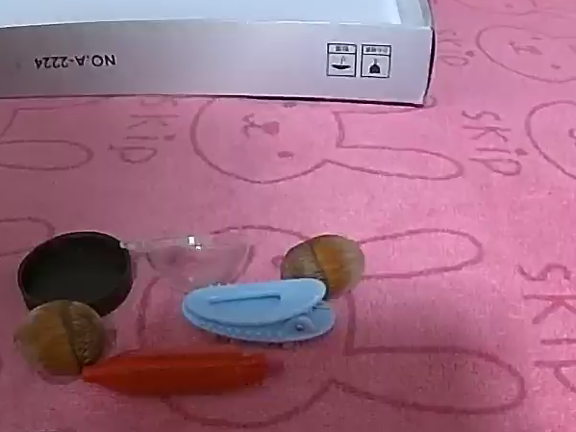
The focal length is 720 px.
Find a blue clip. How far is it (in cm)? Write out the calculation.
Location: (285, 311)
Edges: (186, 319), (330, 307)
Apparent span = sqrt((330 - 186)^2 + (319 - 307)^2) = 144 px
Physical span ≈ 3.8 cm
Distance = focal length * physical span / apparent span = 720 * 3.8 / 144 = 19.0 cm
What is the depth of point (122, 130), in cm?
27.3
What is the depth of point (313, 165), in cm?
25.7
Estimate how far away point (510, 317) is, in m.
0.197
